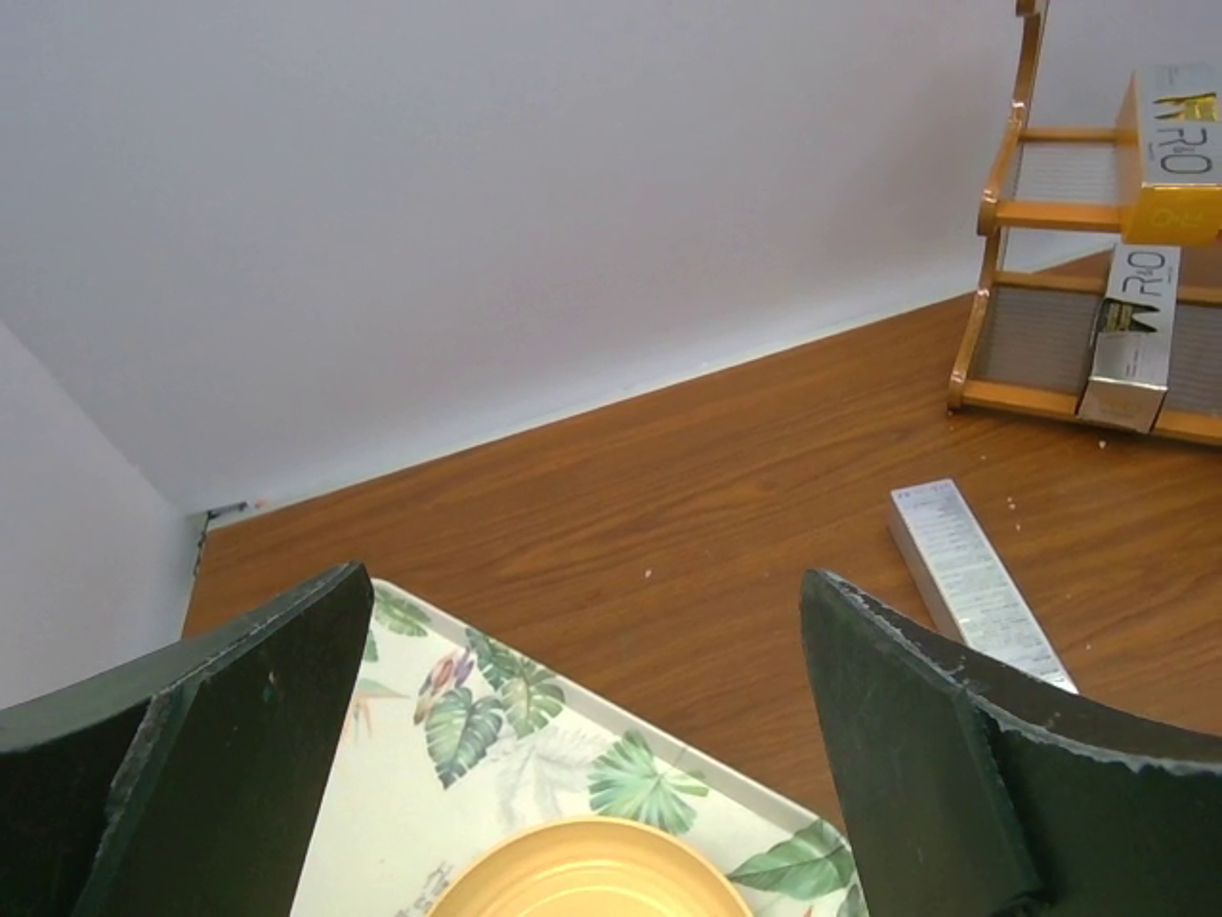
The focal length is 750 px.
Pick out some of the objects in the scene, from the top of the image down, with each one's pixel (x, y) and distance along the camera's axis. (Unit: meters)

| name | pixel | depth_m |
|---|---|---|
| yellow and silver box | [1169, 127] | 0.477 |
| white rectangular box | [1127, 383] | 0.512 |
| white rectangular box | [969, 593] | 0.454 |
| leaf print tray | [455, 744] | 0.487 |
| yellow plate | [581, 866] | 0.405 |

